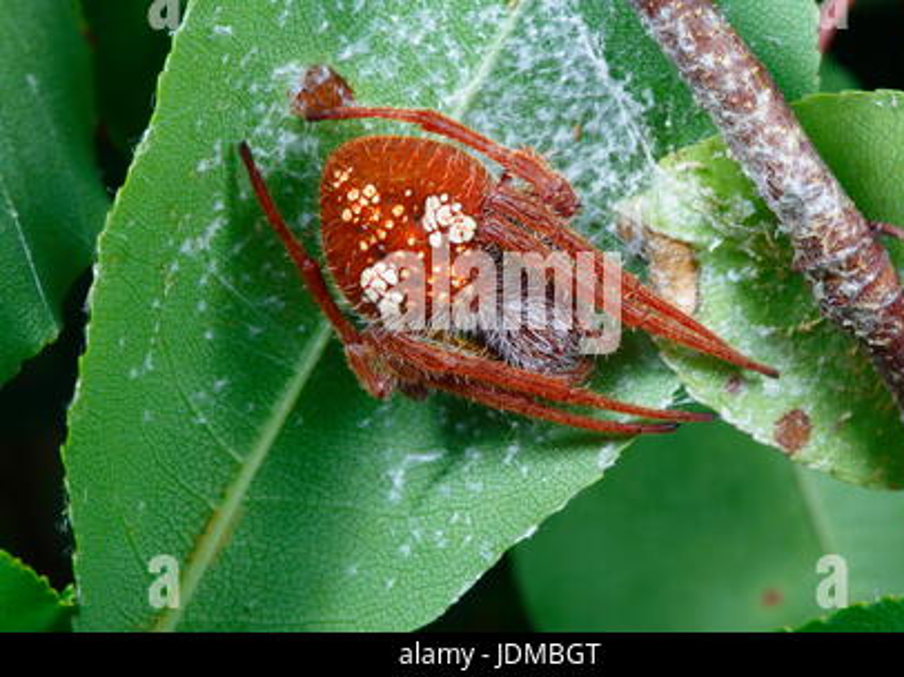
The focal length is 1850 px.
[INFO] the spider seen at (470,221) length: 1.2 inches
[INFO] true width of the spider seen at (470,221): 0.6 inches
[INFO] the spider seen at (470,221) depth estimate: 4.1 inches
